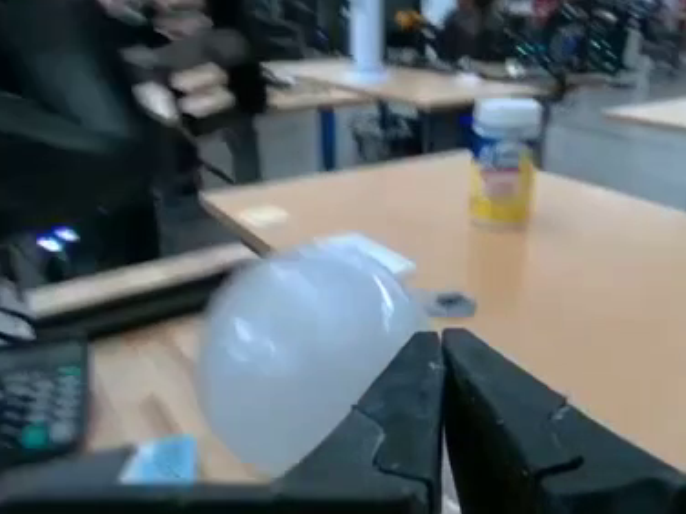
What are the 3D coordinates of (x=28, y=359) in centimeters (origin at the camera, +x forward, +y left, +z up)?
(59.9, 30.7, -10.1)

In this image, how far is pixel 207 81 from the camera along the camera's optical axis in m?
0.222

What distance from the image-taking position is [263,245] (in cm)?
96.6

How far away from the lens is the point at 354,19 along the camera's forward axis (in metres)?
2.886

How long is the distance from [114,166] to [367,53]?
2983mm

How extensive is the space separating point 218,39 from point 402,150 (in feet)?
11.140

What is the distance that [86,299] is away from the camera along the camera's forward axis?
0.754 m

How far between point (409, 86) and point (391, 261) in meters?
2.083

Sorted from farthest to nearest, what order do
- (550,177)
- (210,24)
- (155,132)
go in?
(550,177), (210,24), (155,132)

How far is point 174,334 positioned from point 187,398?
129 mm

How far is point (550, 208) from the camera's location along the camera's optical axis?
3.562ft

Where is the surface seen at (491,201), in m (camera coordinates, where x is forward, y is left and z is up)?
(0.990, -0.253, 0.095)

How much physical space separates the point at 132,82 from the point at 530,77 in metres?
3.181

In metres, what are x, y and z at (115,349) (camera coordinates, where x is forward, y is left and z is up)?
(0.675, 0.251, -0.102)

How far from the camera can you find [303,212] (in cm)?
109.2

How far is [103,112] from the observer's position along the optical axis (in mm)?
133

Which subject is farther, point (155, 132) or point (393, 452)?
point (155, 132)

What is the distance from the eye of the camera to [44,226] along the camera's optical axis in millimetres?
150

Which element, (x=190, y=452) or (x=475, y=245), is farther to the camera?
(x=475, y=245)

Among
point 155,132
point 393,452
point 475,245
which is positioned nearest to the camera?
point 393,452

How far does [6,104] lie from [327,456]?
12.1cm

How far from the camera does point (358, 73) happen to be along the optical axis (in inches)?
118.87

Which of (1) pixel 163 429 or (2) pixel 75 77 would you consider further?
(1) pixel 163 429
